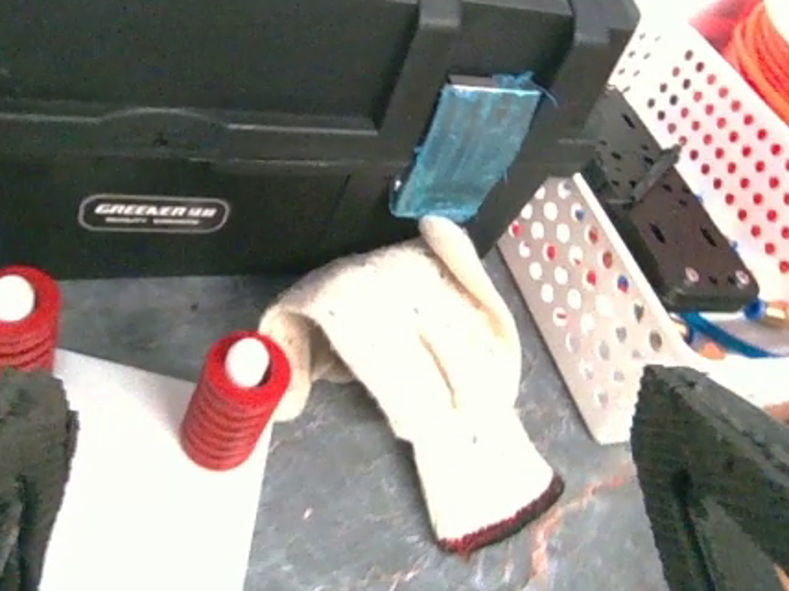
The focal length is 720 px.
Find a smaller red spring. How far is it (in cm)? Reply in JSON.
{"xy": [223, 424], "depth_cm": 24.8}
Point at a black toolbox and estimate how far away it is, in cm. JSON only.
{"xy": [96, 56], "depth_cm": 23.8}
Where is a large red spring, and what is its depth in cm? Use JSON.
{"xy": [15, 301], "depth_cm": 23.6}
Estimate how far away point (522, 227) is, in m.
0.399
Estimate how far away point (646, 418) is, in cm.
9.6
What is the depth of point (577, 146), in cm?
32.4
